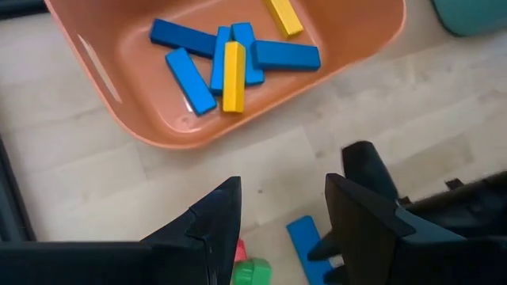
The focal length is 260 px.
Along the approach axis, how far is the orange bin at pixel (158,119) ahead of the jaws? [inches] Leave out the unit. 6.9
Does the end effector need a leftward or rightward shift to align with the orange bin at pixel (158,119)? left
